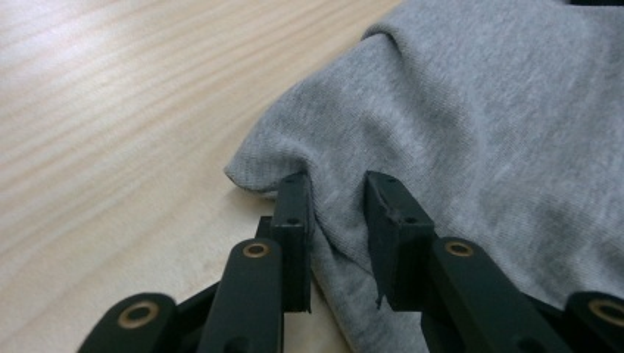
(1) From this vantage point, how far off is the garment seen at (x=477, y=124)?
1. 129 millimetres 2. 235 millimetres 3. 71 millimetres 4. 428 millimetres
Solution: 1
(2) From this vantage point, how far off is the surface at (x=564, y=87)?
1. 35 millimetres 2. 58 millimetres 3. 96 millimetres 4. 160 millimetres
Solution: 4
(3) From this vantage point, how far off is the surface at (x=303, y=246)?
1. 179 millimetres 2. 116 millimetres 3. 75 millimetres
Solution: 3
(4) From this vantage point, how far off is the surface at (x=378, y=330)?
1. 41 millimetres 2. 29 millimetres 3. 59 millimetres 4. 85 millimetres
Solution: 4
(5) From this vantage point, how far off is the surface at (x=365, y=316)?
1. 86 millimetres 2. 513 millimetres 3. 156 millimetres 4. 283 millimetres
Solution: 1
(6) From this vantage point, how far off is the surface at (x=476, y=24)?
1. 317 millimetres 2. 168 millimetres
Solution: 2
